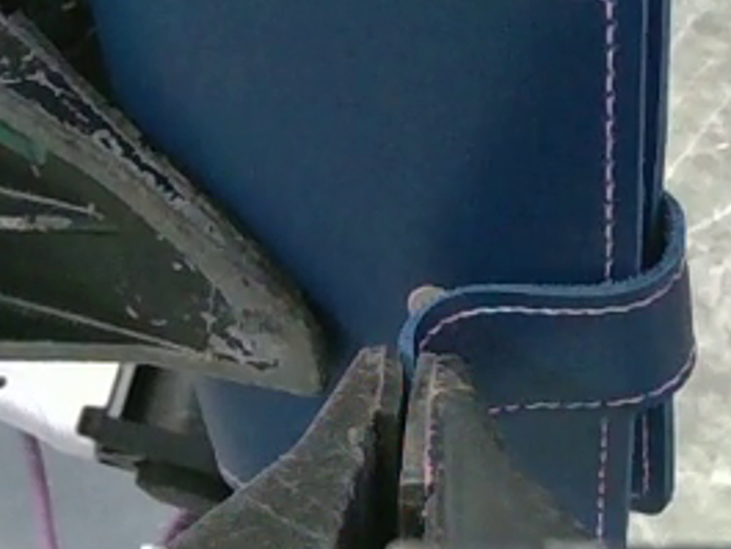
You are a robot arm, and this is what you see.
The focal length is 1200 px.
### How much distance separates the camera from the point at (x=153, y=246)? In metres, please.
0.169 m

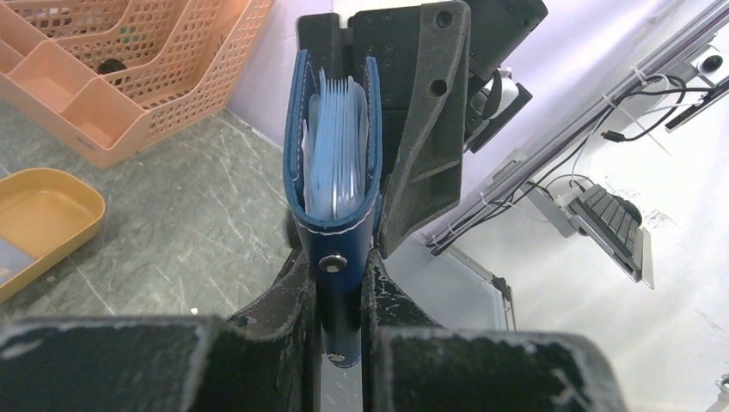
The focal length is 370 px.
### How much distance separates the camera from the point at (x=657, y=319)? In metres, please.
1.187 m

